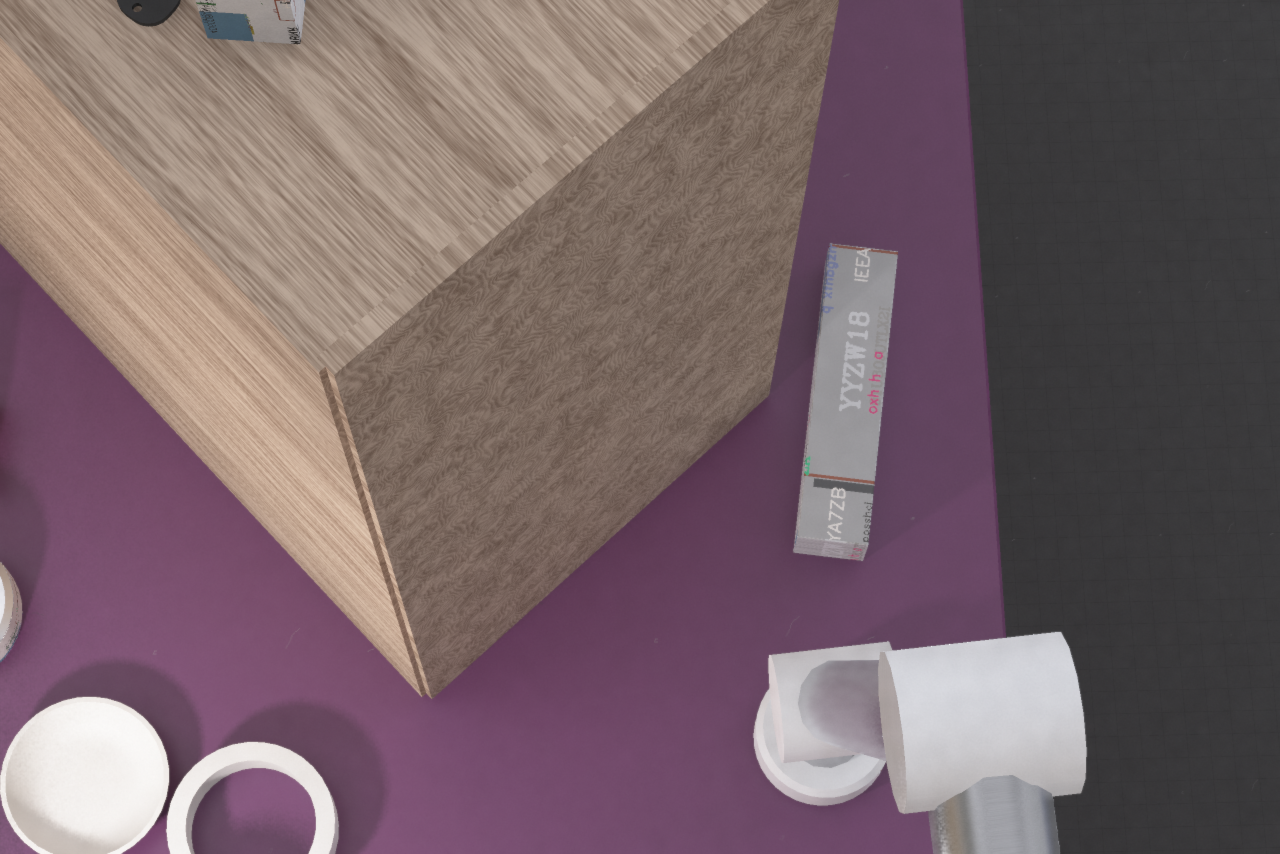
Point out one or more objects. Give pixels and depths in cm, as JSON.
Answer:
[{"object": "bowl", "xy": [84, 778], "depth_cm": 163.2}]

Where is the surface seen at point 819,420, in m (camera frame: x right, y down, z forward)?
(0.109, -0.004, 1.667)

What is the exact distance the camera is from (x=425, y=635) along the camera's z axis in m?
1.513

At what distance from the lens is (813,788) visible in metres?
1.603

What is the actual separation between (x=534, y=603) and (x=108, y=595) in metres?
0.258

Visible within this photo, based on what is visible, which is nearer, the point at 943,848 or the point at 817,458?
the point at 943,848

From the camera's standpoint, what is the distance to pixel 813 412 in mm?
1669

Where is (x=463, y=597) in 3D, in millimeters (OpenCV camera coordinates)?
(-97, 94, 1512)

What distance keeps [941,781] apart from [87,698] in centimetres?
76.0

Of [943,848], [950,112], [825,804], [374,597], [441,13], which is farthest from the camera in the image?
[950,112]

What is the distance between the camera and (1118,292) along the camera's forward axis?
2619 mm

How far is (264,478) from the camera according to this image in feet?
4.879

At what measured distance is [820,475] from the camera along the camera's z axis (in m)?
1.657

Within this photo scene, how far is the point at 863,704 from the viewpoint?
47.66 inches

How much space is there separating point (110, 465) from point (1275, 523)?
125.6cm

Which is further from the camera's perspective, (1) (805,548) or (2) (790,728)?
(1) (805,548)

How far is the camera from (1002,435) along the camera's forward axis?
257.6 cm

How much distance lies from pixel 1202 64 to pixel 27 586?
144.6cm
